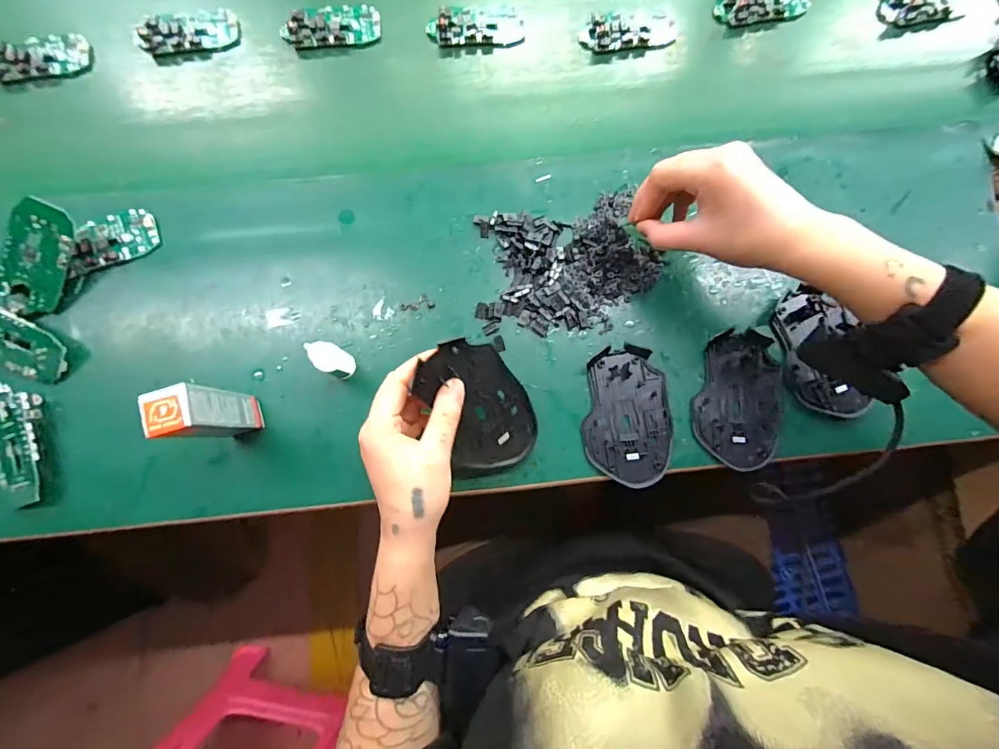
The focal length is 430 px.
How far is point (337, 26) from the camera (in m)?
0.429
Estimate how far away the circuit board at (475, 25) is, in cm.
43.9
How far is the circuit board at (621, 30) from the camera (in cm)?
44.0
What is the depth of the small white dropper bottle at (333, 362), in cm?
34.4
